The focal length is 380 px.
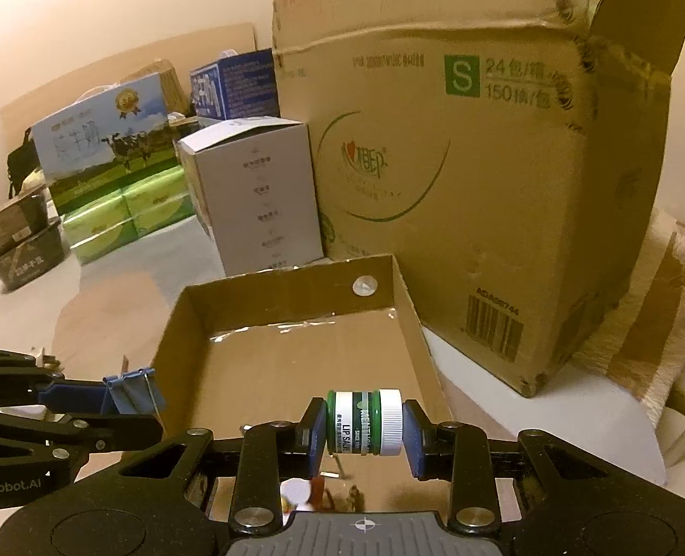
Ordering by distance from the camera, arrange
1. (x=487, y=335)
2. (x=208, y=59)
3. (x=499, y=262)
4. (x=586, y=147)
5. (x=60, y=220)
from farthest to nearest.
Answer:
1. (x=208, y=59)
2. (x=60, y=220)
3. (x=487, y=335)
4. (x=499, y=262)
5. (x=586, y=147)

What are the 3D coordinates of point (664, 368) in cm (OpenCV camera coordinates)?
(31.8, 8.0, 26.3)

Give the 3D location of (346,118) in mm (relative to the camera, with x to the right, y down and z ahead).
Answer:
(2, -154, 339)

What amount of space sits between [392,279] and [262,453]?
305 millimetres

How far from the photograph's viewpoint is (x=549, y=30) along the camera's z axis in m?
0.15

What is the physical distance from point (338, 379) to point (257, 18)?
6.392 ft

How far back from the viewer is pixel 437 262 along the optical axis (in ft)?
1.02

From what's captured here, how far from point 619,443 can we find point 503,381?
0.12 m

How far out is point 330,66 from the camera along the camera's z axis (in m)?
0.32

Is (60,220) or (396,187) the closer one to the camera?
(396,187)

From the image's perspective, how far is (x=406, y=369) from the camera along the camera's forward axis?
31.8 cm

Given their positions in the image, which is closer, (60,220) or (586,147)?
(586,147)

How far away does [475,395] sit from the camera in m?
0.29

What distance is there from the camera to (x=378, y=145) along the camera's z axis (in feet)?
1.03

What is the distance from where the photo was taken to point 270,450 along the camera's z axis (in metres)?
0.08

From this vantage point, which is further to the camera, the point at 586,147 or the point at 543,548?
the point at 586,147

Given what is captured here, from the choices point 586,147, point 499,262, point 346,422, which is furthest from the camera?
point 499,262

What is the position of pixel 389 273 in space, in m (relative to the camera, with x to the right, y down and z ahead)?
(0.046, -0.005, 0.369)

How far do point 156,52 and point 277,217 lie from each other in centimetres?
160.9

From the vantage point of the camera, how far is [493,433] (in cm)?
25.5

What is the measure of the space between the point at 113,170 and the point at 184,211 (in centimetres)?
17.6

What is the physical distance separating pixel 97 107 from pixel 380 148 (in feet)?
1.91

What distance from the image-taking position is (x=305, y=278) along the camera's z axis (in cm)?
36.5
